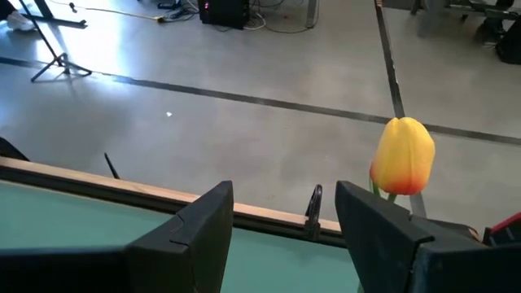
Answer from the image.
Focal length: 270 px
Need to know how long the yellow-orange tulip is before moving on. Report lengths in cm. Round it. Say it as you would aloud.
four centimetres
